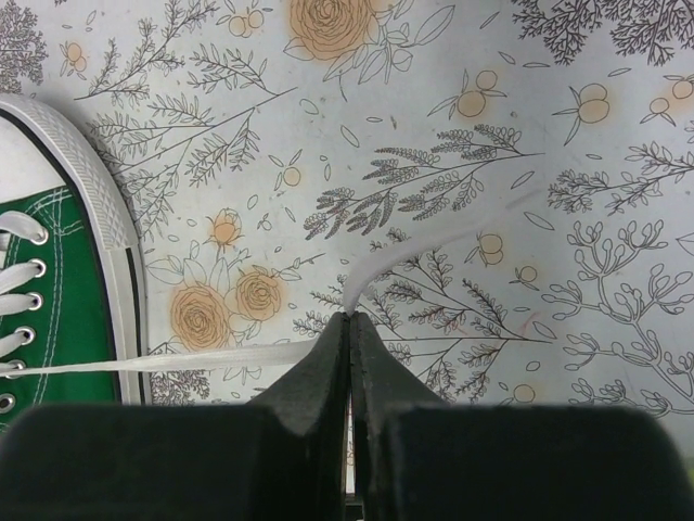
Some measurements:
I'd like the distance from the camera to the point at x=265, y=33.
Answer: About 22.4cm.
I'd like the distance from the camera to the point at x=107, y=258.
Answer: About 24.9cm.
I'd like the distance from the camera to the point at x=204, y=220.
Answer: About 25.2cm.
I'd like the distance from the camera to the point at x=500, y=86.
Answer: About 19.3cm.
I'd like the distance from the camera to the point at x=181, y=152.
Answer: About 25.0cm.
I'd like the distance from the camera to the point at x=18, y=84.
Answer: About 28.0cm.
